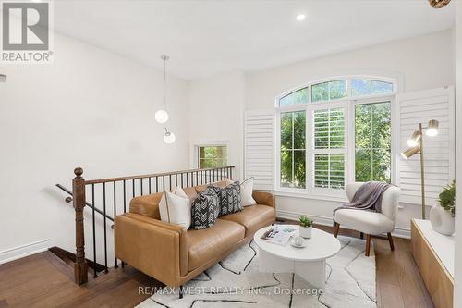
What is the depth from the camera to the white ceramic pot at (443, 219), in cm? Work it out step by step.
Opposite edges: (437, 202), (437, 232)
Real span across the view ≈ 29.8 cm
Apparent span = 232 - 202 = 30 px
Focal length ≈ 230 px
Distance = focal length × real span / apparent span = 230 × 29.8 / 30 = 228.5 cm
